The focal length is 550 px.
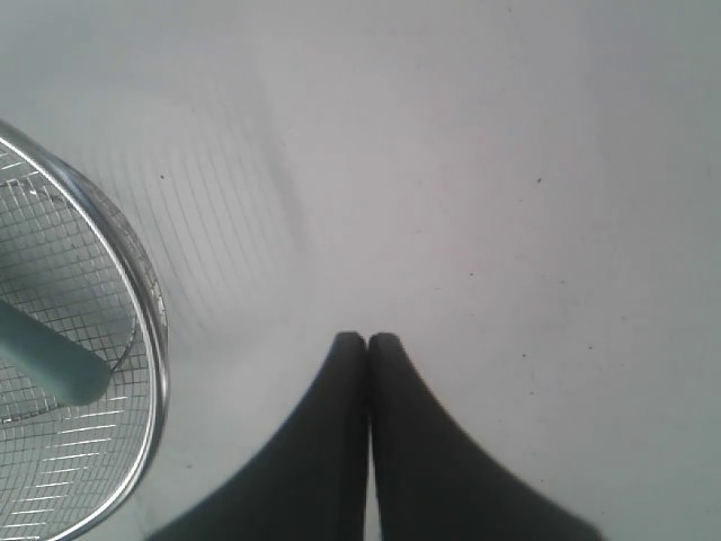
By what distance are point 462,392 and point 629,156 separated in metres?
0.118

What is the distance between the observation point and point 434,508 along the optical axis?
6.1 cm

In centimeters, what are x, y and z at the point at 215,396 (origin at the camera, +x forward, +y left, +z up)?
(27.0, 7.0, -7.3)

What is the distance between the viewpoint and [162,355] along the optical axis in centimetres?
20.2

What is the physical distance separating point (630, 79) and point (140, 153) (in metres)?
0.201

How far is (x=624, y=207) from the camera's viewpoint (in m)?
0.214

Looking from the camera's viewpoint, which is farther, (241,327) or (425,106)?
(241,327)

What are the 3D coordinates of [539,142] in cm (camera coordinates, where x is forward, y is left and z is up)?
(21.4, -6.9, 4.0)

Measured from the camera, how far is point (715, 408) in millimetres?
225

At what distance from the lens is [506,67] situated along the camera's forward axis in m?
0.210

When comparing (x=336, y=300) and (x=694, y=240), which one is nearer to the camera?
(x=694, y=240)

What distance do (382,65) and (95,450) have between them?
9.47 inches

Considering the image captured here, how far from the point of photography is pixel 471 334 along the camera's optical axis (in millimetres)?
238

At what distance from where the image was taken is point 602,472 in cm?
24.1

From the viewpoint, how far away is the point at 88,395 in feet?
0.830

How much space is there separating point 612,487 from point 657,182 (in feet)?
0.433

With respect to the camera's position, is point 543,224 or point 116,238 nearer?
point 116,238
